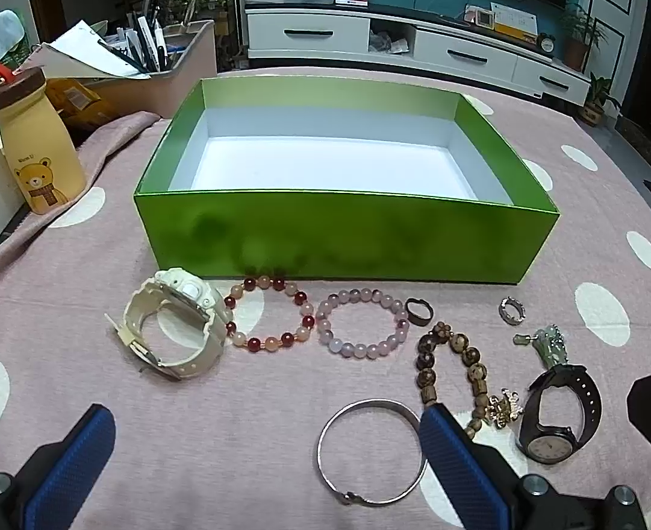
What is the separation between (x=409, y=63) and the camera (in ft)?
5.67

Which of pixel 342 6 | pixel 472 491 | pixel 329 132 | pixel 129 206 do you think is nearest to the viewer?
pixel 472 491

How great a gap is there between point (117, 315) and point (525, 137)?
0.57 m

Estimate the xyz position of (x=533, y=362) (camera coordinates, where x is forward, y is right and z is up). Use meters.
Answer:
(0.227, 0.151, -0.063)

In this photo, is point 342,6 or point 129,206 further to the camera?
point 342,6

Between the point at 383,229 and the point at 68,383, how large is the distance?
0.725 feet

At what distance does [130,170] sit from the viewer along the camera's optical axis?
0.34 meters

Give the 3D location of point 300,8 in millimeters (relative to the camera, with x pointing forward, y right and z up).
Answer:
(1494, -65, 1259)

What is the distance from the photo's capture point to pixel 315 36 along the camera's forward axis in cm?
162.1

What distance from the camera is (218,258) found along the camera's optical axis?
234 mm

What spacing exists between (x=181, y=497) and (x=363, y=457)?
0.10 meters

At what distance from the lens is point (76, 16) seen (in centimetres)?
198.0

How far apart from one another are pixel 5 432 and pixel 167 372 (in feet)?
0.41

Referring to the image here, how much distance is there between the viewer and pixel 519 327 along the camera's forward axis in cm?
24.6

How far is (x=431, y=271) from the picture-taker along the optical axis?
0.26 meters

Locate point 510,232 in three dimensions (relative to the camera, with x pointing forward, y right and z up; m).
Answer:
(0.229, 0.127, 0.024)

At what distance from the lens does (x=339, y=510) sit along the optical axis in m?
0.16

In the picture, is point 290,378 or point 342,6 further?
point 342,6

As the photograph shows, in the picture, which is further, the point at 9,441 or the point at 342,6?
the point at 342,6

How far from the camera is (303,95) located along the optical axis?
354mm

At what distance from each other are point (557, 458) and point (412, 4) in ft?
7.54

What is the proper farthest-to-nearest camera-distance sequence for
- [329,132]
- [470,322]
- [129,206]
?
[329,132], [129,206], [470,322]

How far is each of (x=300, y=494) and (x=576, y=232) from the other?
371mm
